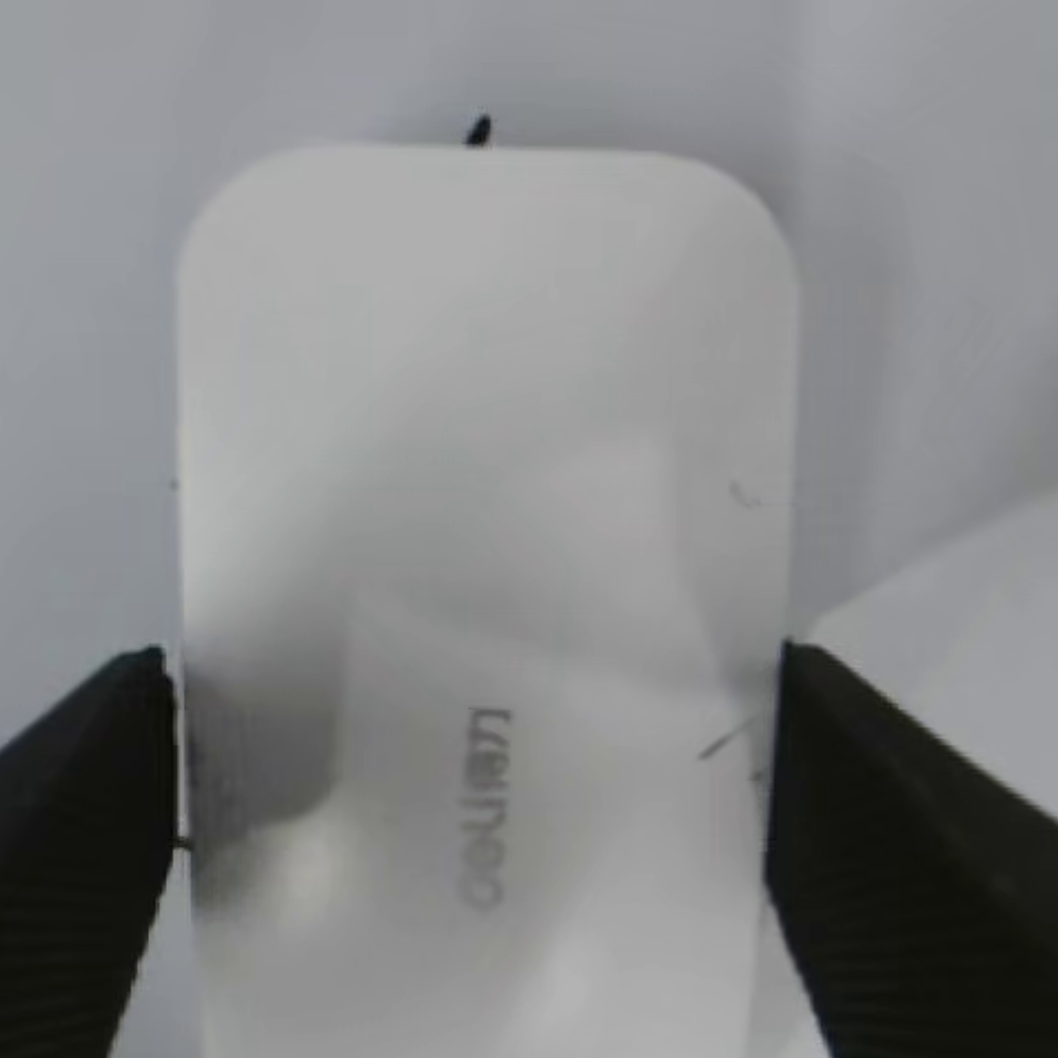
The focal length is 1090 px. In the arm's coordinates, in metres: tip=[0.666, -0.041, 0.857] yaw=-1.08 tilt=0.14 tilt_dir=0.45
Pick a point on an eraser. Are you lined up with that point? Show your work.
Eraser: pixel (480, 577)
Going straight down, the gripper lands at: (462, 720)
Offset right in the picture ≈ 0.001 m
Offset up in the picture ≈ 0.020 m
Picture right, in the arm's axes = (cos(yaw), sin(yaw)) = (cos(-1.08), sin(-1.08)) = (0.471, -0.882)
Picture up, in the arm's axes = (-sin(yaw), cos(yaw)) = (0.882, 0.471)
Move = offset right · picture right + offset up · picture up = 0.001 · (0.471, -0.882) + 0.020 · (0.882, 0.471) = (0.018, 0.009) m
Target = tip + move = (0.666, -0.041) + (0.018, 0.009) = (0.684, -0.032) m
Length of the move = √(0.018² + 0.009²) = 0.02012 m
Lined up (within 0.02 m)? 0.02012 ≥ 0.02, so no
